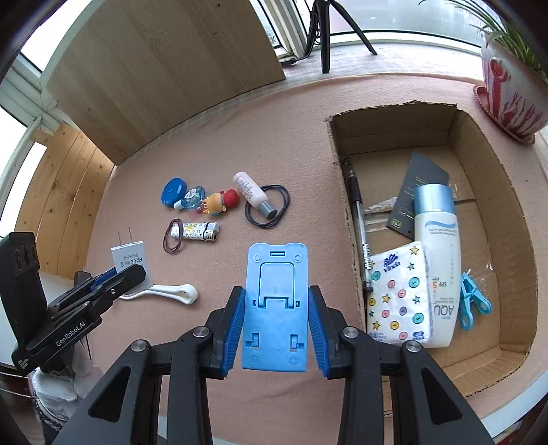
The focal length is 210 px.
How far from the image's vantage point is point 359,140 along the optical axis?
199 millimetres

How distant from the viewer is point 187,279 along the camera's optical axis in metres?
0.25

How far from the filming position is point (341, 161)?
21.4cm

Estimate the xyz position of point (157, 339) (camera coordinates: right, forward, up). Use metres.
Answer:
(-0.169, 0.244, -0.145)

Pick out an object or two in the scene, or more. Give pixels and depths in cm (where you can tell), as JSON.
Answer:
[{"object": "tissue pack", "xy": [399, 294], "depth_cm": 12.6}, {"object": "blue phone stand", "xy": [274, 305], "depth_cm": 11.1}, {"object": "cardboard box", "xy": [346, 192]}, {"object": "white massager", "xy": [171, 293], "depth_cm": 24.2}]

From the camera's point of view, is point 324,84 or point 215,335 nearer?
point 215,335

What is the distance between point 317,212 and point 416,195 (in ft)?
0.34

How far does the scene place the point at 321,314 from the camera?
0.292 ft

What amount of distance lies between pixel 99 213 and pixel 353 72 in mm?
705

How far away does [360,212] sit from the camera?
0.18 meters

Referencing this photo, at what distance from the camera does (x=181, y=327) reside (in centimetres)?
23.5

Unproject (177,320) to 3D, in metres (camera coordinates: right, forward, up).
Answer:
(-0.128, 0.241, -0.108)

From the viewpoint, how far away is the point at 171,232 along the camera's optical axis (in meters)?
0.28

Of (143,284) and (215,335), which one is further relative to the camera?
(143,284)

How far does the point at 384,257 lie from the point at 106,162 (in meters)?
0.76

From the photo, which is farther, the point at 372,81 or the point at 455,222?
the point at 372,81

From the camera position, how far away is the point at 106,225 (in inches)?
15.79

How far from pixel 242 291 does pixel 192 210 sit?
8.40 inches
